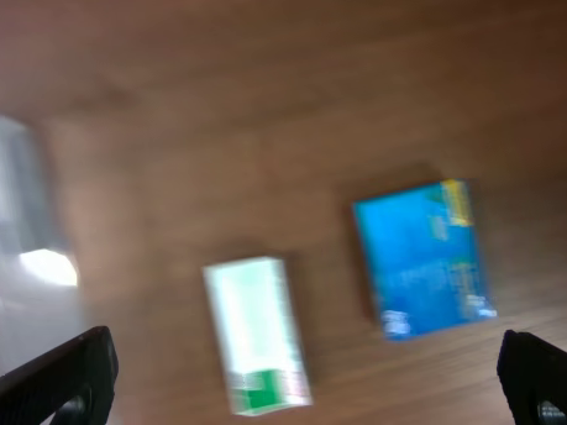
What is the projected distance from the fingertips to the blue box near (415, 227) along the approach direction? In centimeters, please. Around 19.6 centimeters.
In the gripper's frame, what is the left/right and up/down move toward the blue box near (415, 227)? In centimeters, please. Right 7.3 centimeters, down 7.3 centimeters.
